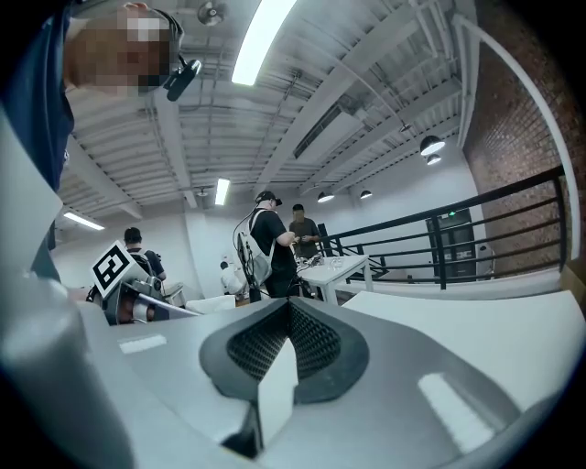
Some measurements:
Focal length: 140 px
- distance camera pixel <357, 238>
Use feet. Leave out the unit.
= 18
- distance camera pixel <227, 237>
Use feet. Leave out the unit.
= 12
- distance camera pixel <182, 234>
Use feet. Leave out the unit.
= 11
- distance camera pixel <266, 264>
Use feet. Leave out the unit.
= 3
